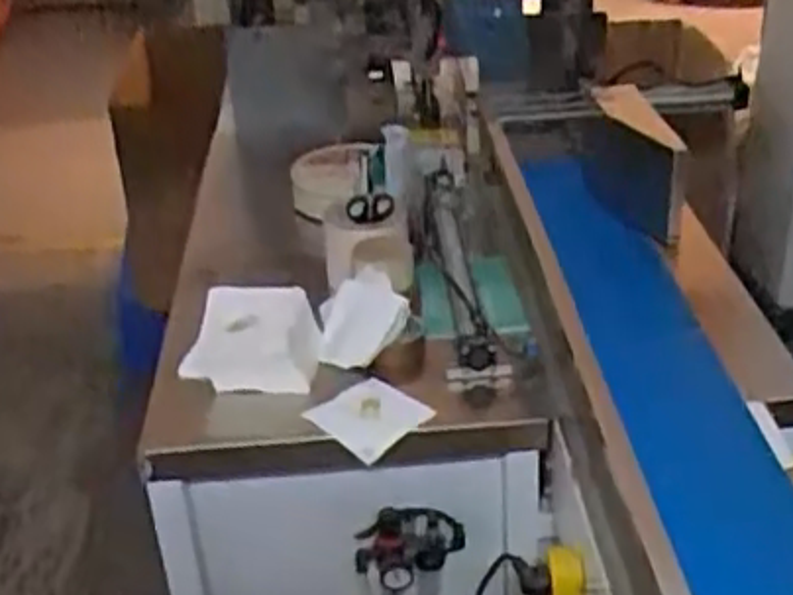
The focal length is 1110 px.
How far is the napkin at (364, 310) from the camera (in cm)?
151.2
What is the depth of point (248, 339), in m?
1.300
